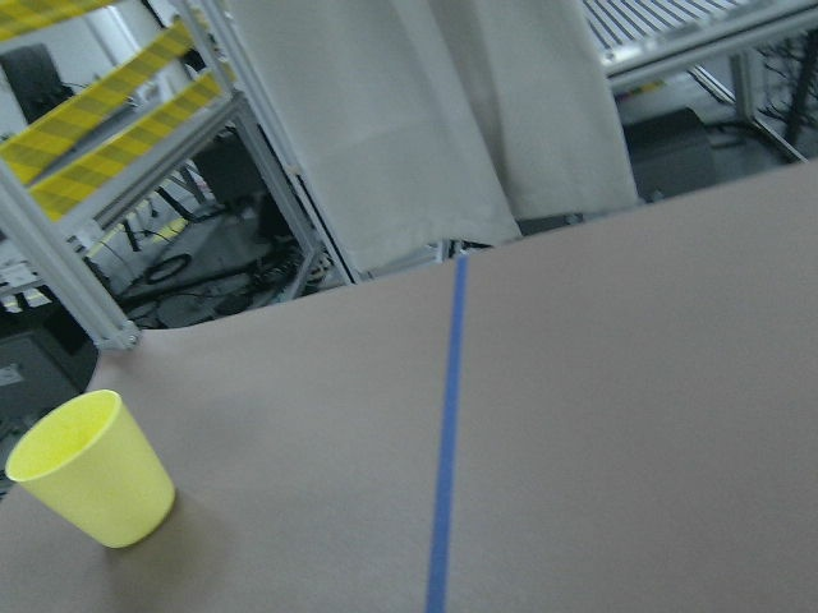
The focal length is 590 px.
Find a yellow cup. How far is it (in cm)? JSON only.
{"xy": [86, 460], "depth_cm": 38.0}
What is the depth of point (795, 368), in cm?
33.6
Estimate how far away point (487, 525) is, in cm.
32.4
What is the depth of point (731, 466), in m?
0.30
